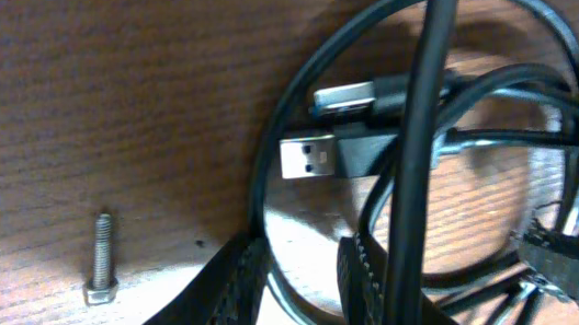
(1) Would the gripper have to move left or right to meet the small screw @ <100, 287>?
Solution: Left
